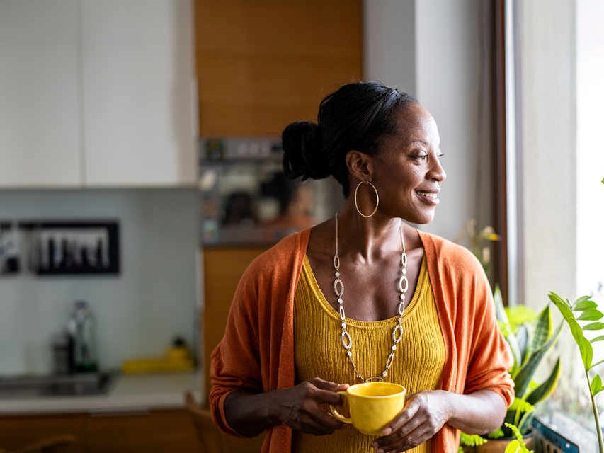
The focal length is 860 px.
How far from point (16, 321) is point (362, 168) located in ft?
8.01

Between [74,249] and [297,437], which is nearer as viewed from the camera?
[297,437]

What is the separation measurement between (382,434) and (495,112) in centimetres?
134

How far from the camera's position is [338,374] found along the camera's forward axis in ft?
3.89

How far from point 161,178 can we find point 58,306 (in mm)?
764

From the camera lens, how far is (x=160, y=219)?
10.8 ft

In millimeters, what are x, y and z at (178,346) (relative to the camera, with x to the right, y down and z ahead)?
(-466, 454, 3286)

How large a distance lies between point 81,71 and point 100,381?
1.11 metres

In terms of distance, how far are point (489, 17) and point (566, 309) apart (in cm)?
121

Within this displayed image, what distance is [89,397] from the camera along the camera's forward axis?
2.84m

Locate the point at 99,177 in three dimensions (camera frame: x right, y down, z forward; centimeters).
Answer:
(-67, -16, 289)

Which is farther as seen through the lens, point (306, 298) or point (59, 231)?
point (59, 231)

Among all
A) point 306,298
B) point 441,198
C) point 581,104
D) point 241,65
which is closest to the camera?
point 306,298

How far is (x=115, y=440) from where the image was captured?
2.82 meters

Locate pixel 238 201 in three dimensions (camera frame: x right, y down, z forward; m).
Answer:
(-0.21, -0.08, 2.82)

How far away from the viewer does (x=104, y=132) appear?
2.87 meters

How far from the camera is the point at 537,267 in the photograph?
1.98 m

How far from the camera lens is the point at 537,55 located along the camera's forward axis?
196cm

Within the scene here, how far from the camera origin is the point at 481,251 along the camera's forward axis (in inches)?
80.2

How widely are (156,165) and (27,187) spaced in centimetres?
44

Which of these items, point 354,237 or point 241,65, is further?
point 241,65

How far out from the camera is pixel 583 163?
1.72 m

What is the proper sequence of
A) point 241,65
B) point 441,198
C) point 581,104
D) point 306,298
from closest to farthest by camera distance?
point 306,298 → point 581,104 → point 441,198 → point 241,65
